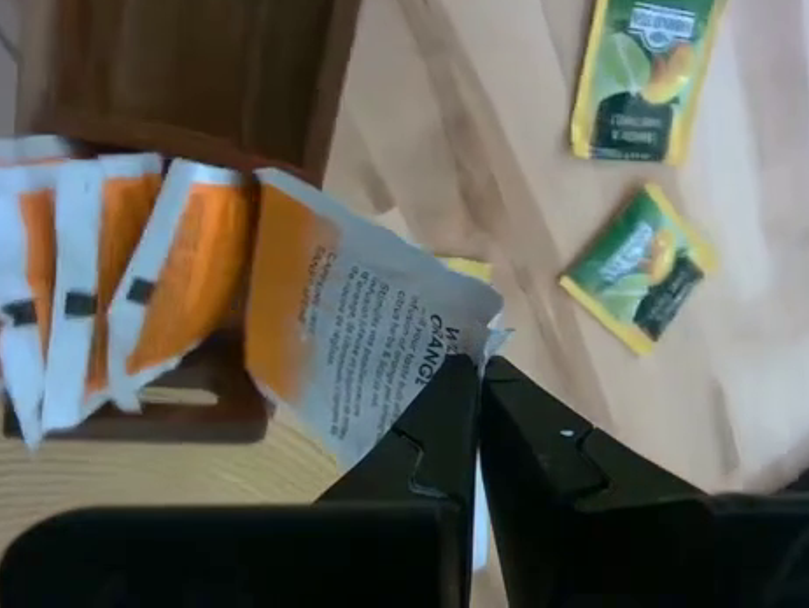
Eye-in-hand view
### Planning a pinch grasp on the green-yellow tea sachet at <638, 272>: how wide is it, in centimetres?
around 6.4 cm

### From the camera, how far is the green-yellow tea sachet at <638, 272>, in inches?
around 11.2 in

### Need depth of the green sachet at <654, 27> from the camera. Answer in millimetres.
around 240 mm

